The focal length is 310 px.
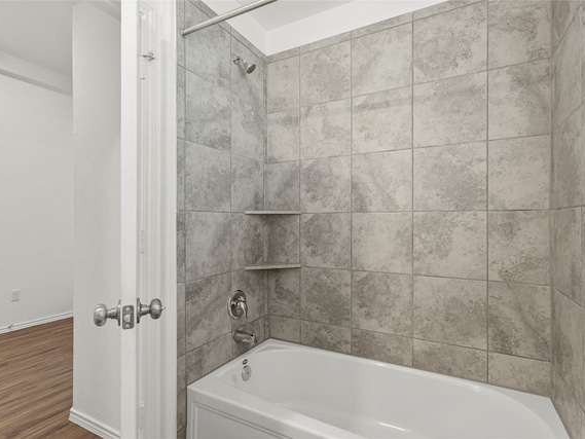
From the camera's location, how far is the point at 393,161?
5.34 ft

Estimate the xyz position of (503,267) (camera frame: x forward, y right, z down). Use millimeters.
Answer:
(1408, 963, 220)

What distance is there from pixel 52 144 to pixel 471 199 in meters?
4.04

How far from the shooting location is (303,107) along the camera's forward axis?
1881 millimetres

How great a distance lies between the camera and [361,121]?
171 centimetres

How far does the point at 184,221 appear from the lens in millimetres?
1375

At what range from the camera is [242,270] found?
176cm

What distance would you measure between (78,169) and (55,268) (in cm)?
239

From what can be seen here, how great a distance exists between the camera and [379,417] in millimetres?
1618

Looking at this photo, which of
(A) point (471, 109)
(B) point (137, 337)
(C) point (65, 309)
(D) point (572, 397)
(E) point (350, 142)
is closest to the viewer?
(B) point (137, 337)

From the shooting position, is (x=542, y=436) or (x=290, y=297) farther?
(x=290, y=297)

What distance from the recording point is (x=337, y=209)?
69.9 inches

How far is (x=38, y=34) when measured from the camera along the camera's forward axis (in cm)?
242

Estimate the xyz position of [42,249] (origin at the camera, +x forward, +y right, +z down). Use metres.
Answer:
(3.31, -2.69, 0.32)

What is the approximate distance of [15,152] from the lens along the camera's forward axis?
10.2ft

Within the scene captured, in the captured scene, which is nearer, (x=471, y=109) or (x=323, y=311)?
(x=471, y=109)

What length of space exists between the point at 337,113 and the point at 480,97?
2.31ft

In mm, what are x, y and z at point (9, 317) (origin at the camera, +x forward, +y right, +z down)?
(3076, -2821, 974)

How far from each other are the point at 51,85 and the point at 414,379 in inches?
161

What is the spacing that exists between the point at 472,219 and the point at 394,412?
1.06m

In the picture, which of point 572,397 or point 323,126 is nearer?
point 572,397

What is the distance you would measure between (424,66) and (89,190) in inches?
73.8

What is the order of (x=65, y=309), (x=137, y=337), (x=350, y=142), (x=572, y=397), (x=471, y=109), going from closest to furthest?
1. (x=137, y=337)
2. (x=572, y=397)
3. (x=471, y=109)
4. (x=350, y=142)
5. (x=65, y=309)
